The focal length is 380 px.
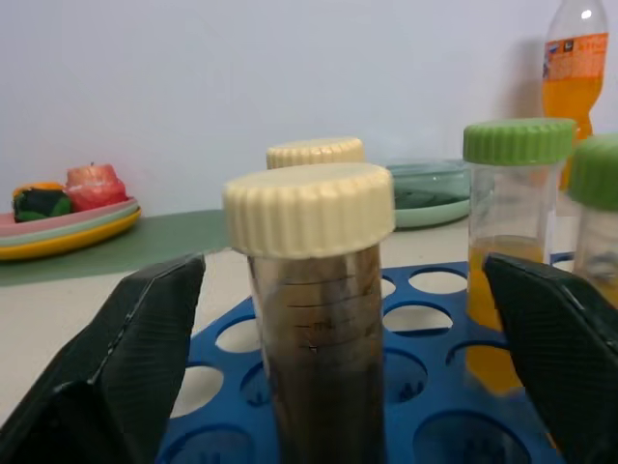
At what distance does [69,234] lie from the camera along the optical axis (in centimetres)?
41.3

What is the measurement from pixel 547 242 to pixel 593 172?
31mm

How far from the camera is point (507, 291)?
87 millimetres

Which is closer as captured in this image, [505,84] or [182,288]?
[182,288]

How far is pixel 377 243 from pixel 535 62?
572mm

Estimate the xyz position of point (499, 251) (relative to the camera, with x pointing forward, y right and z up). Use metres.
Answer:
(0.133, 0.067, -0.007)

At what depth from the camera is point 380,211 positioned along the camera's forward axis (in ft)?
0.217

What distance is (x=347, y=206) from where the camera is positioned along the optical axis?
62mm

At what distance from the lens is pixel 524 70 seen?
1.663 ft

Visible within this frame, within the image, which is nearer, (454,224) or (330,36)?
(454,224)

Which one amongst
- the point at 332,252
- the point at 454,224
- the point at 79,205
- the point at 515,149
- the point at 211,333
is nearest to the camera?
the point at 332,252

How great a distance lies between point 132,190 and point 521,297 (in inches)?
22.45

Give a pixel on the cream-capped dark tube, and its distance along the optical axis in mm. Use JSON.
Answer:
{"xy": [314, 290], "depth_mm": 70}

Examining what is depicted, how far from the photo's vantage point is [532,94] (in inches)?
20.28

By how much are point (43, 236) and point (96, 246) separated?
0.064 metres

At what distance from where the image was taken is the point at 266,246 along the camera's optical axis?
6.7 centimetres

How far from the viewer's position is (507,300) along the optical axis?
0.286 ft

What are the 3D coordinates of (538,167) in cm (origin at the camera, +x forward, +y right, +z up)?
(11.5, 7.0, 2.0)
